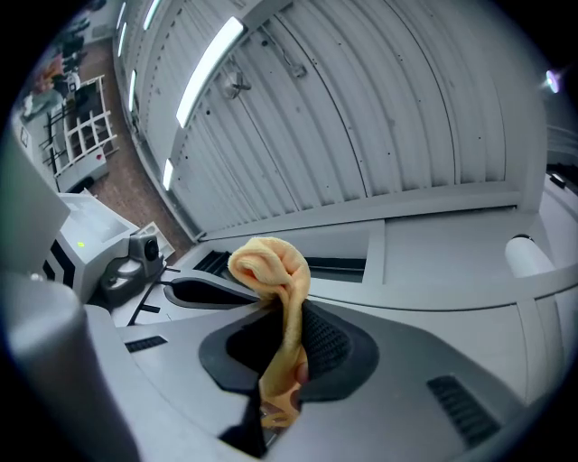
For this image, is the camera closer to the spot at pixel (332, 136) or not, when compared with the spot at pixel (290, 208)? Return a boolean. -> true
Are the camera and the spot at pixel (195, 131) separated by more than 2.7 meters? Return a boolean. -> false
Along the viewing direction, how far away is the spot at pixel (409, 247), in m? -> It's roughly 0.65 meters from the lens.
